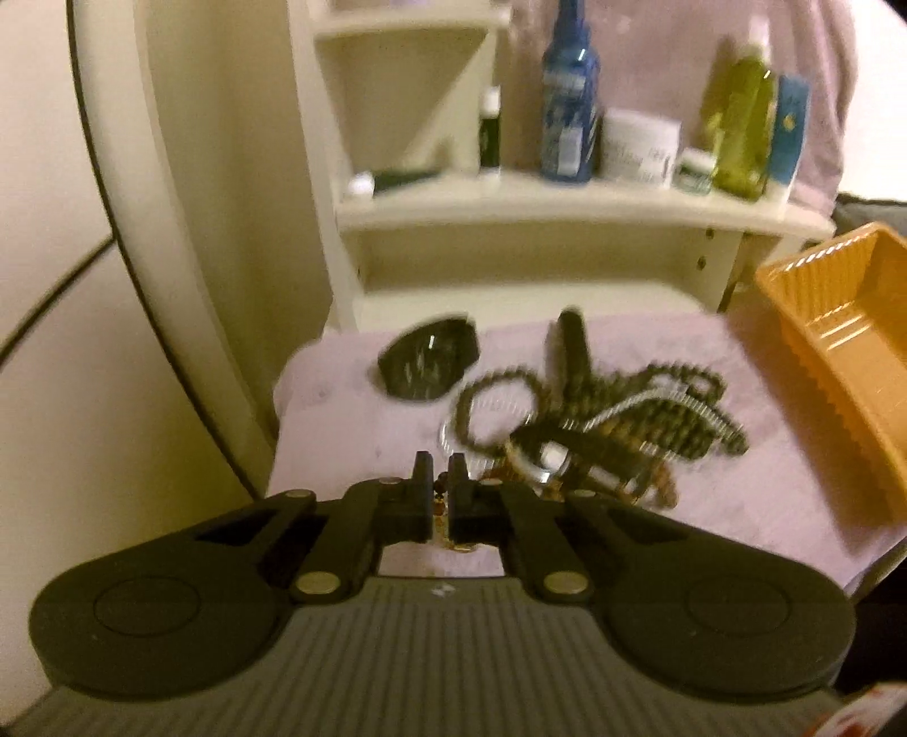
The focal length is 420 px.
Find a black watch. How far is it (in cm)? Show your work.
Location: (428, 363)
Endpoints: (382, 384), (477, 338)
Apparent size = √((477 − 382)² + (384 − 338)²) = 106 px
True size ≈ 6.8 cm
Depth = focal length × true size / apparent size = 420 × 6.8 / 106 = 26.9 cm
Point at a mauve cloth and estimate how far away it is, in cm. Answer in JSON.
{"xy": [352, 431], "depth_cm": 24.2}
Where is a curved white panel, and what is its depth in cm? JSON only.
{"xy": [147, 283], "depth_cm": 32.4}
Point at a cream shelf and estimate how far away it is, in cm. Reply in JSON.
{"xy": [567, 210], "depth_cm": 26.7}
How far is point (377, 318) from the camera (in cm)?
34.0
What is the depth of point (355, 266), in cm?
32.3
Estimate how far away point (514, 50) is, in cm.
25.5
